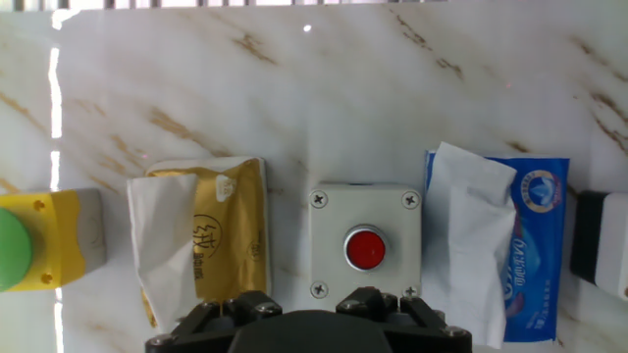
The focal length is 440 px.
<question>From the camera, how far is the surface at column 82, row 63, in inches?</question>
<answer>15 inches from the camera.</answer>
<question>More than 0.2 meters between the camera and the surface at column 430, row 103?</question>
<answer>yes</answer>
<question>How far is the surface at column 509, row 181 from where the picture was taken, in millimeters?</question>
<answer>309 millimeters.</answer>
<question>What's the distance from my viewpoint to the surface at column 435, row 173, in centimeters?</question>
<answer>Depth: 33 centimeters.</answer>
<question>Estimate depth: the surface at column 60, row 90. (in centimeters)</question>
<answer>The surface at column 60, row 90 sits about 38 centimeters away.</answer>
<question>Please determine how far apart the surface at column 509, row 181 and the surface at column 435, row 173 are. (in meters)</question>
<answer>Somewhere around 0.05 meters.</answer>
